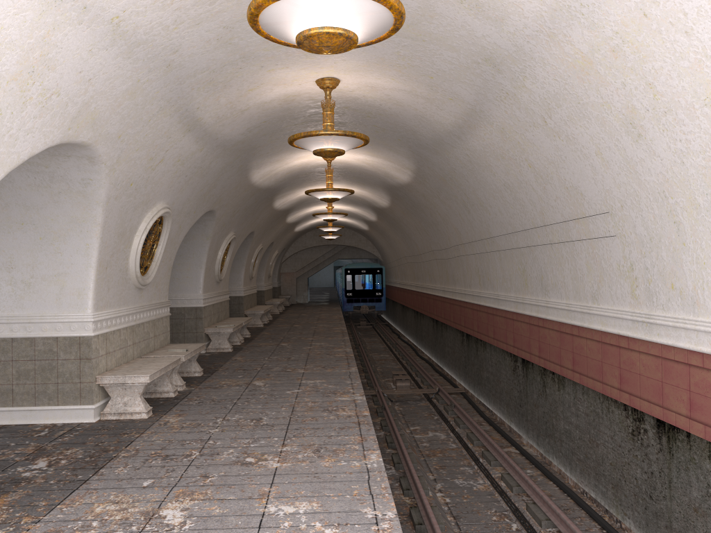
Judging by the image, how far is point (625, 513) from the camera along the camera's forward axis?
632 cm

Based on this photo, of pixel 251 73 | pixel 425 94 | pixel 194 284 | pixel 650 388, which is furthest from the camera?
pixel 194 284

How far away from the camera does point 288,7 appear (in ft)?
11.9

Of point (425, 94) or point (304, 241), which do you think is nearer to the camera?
point (425, 94)

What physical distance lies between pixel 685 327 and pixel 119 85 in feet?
16.8

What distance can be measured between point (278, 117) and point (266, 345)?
6.63 m

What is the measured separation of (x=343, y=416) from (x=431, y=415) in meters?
5.25

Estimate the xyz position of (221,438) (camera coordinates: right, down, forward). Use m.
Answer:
(-1.33, 1.72, 6.14)

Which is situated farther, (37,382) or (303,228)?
(303,228)

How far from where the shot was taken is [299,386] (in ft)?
29.1

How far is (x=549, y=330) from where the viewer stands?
8142 millimetres

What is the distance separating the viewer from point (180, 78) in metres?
6.02

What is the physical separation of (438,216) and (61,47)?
32.4 feet

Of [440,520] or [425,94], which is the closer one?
[440,520]

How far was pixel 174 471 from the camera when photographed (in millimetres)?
5148

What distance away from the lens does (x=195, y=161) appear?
28.2 ft

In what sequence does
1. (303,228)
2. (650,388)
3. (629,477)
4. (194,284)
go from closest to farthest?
(650,388) < (629,477) < (194,284) < (303,228)

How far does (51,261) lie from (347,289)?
78.3 feet

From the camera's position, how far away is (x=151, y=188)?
25.6 ft

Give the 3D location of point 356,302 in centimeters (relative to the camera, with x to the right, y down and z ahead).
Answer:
(5, 181, 3062)

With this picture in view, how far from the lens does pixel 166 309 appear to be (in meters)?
10.1

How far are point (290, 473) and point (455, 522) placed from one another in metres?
2.65

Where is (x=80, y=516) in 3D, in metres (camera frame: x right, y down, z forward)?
(-1.88, 1.71, 4.21)
